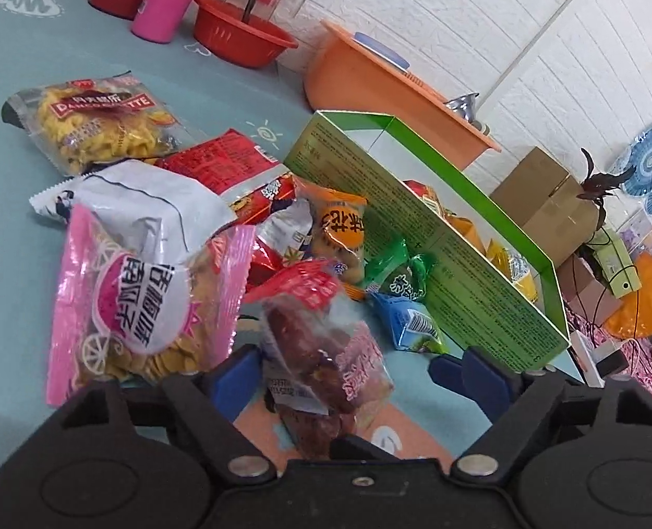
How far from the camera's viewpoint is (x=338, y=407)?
0.459 feet

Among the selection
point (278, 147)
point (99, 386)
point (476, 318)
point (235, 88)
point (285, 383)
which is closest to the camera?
point (99, 386)

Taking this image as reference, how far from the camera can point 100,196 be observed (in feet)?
0.521

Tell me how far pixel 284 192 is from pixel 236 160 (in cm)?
4.0

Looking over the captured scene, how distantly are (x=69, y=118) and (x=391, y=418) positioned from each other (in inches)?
10.11

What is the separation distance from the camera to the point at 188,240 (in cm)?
15.7

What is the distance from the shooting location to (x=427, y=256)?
28.5 centimetres

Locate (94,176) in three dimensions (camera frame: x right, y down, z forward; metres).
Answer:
(-0.120, -0.044, 0.170)

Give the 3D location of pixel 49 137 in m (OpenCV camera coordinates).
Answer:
(-0.164, -0.072, 0.175)

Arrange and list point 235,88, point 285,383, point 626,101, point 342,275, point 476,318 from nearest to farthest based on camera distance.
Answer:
1. point 285,383
2. point 342,275
3. point 476,318
4. point 235,88
5. point 626,101

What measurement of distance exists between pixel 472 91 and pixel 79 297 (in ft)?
2.681

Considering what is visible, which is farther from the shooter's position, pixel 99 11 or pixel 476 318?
pixel 99 11

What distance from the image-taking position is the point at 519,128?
2.614 ft

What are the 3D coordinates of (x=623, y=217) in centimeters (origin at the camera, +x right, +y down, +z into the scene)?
(103.3, -16.4, 106.1)

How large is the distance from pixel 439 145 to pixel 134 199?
1.510 feet

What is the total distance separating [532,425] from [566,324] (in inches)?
10.54

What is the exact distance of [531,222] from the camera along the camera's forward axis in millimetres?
808

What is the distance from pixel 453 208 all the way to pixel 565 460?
436mm

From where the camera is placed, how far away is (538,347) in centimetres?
26.6

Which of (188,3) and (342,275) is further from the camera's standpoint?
(188,3)

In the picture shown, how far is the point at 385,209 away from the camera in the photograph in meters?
0.288

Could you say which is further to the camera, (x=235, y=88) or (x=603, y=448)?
(x=235, y=88)

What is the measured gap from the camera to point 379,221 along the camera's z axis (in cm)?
29.3
